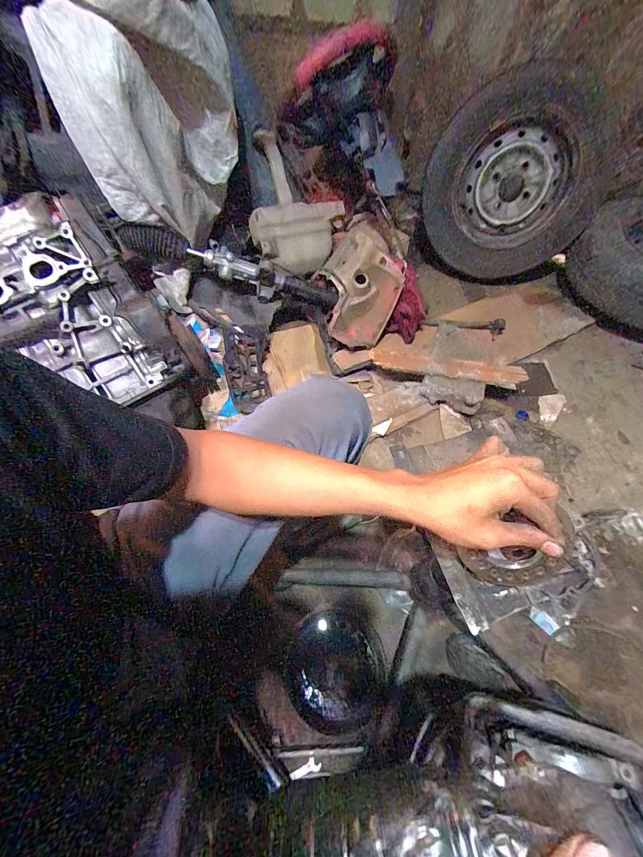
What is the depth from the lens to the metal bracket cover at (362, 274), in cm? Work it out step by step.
Opposite edges: (382, 236), (334, 339)
True span parallel to the image plane ≈ 34.5 cm
Span in the image = sqrt((382 - 334)^2 + (339 - 236)^2) = 114 px
Focal length ≈ 330 px
Depth = focal length * true span / span in the image = 330 * 34.5 / 114 = 99.9 cm
